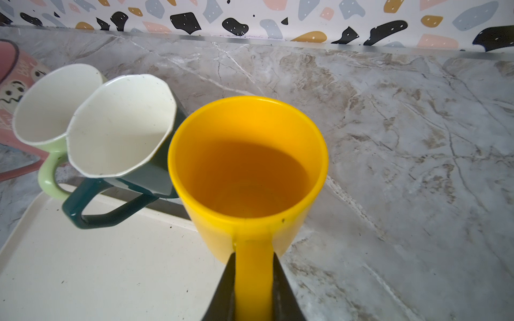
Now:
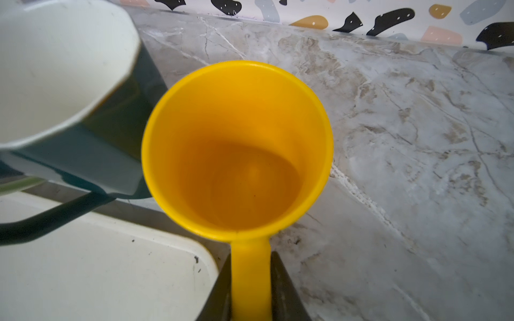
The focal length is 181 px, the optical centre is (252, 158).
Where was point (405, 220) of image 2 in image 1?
[379, 214]
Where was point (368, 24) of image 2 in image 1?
[364, 35]
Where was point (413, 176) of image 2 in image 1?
[390, 178]
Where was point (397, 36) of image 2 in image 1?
[393, 44]
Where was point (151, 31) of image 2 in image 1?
[174, 58]
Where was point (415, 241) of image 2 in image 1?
[385, 231]
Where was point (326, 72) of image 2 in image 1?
[320, 87]
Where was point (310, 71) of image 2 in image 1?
[306, 87]
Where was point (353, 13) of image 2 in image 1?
[349, 27]
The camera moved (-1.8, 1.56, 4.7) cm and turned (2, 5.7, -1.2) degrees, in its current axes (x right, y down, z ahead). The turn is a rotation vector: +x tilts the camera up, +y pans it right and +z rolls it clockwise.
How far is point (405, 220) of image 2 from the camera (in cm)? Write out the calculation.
In image 1: (379, 214)
Lens distortion: small
With the camera's turn undone = (379, 214) rotated by (-2, -5.7, 1.2) degrees = (354, 220)
Shift in x = 354 − 405 = -51 px
Pixels from centre = 354 − 252 = 102 px
Depth = (focal length × move right − pixels from centre × move ahead) ÷ shift = (181 × (-1.8) − 102 × 4.7) ÷ (-51) = (-325.8 − 479.4) ÷ (-51) = -805.2 ÷ (-51) = 15.8 cm
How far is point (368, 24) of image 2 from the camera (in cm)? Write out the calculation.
In image 1: (364, 35)
Lens distortion: small, but non-square pixels can throw off triangulation
Depth ≈ 27.3 cm
